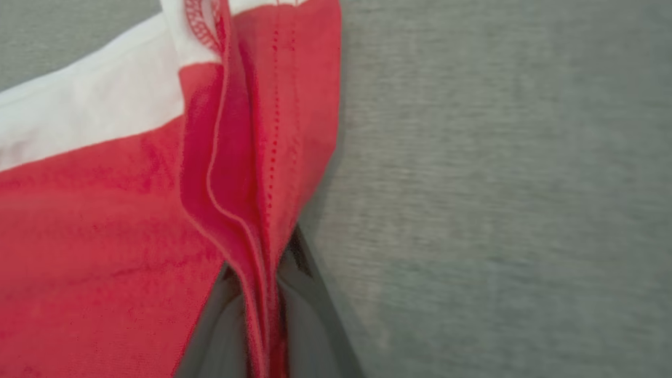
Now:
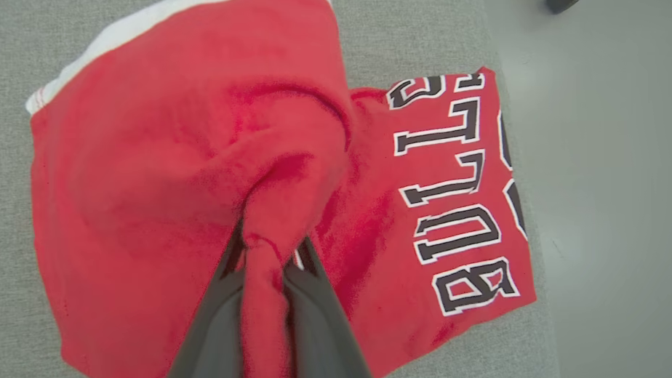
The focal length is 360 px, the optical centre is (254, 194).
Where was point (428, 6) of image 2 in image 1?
out of view
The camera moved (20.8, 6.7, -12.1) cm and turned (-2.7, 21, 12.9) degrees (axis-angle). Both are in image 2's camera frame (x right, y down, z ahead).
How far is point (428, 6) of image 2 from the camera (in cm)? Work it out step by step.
Same point in image 1: out of view, so can't triangulate
Estimated depth ≈ 25.8 cm
